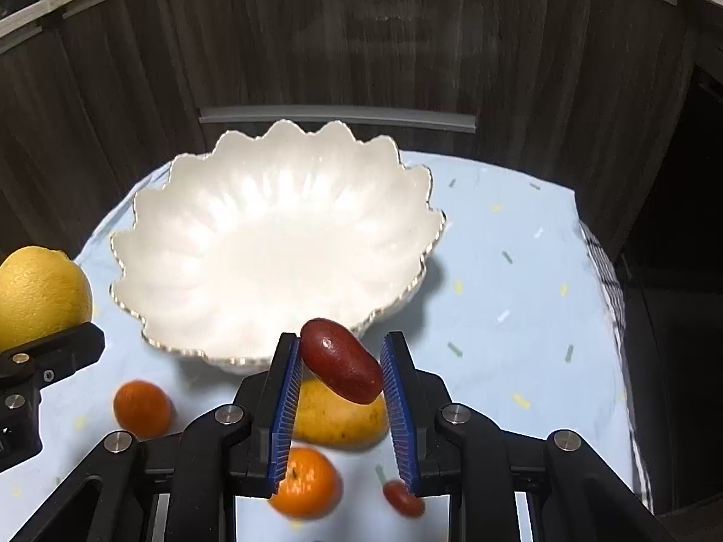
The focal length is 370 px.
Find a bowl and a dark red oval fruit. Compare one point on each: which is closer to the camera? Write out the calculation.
Bowl: pixel (273, 245), depth: about 36.0 cm
Dark red oval fruit: pixel (342, 368), depth: about 11.1 cm
Depths: 11.1 < 36.0
Answer: dark red oval fruit
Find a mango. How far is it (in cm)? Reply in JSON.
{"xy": [341, 416], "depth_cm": 21.3}
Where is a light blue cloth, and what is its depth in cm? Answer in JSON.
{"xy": [517, 288], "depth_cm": 30.2}
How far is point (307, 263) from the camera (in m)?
0.34
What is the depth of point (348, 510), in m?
0.19
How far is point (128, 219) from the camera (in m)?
0.40
